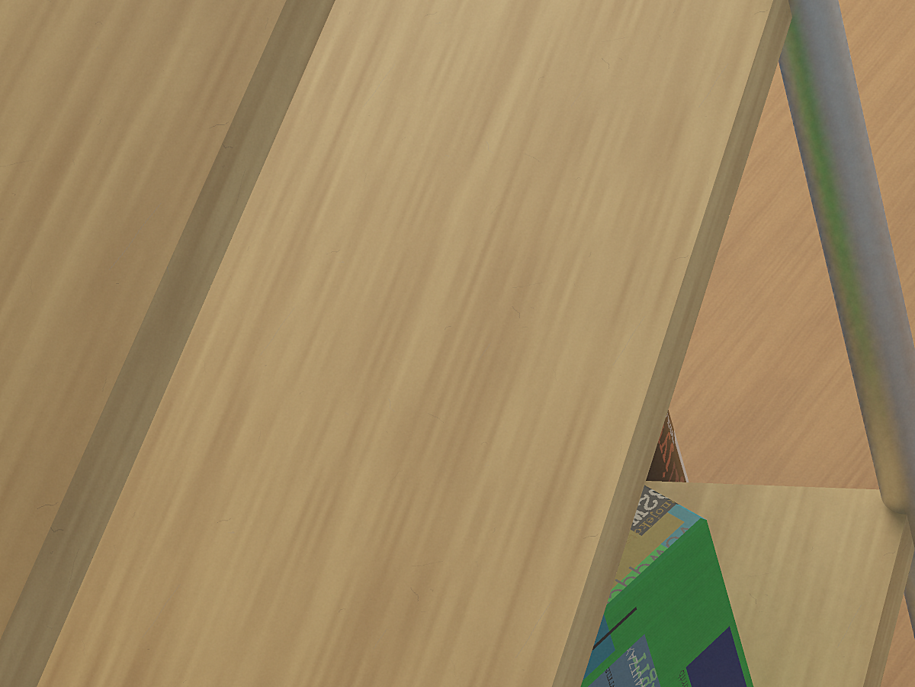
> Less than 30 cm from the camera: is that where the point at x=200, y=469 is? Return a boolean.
False
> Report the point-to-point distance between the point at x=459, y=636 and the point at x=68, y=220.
17.2 cm
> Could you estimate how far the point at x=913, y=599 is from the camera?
91.0 cm
